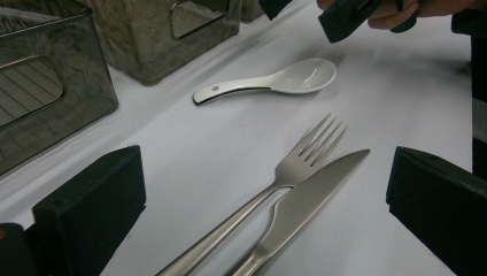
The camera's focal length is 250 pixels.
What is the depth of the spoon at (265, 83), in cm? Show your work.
Physical size ≈ 13.6 cm
Opposite edges: (193, 98), (336, 70)
Apparent size = sqrt((336 - 193)^2 + (98 - 70)^2) = 146 px
Depth = focal length * physical size / apparent size = 250 * 13.6 / 146 = 23.3 cm
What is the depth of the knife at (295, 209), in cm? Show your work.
Physical size ≈ 2.1 cm
Opposite edges: (283, 197), (307, 221)
Apparent size = sqrt((307 - 283)^2 + (221 - 197)^2) = 34 px
Depth = focal length * physical size / apparent size = 250 * 2.1 / 34 = 15.4 cm
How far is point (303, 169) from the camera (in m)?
0.179
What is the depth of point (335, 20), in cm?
15.6
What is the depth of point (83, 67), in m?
0.161
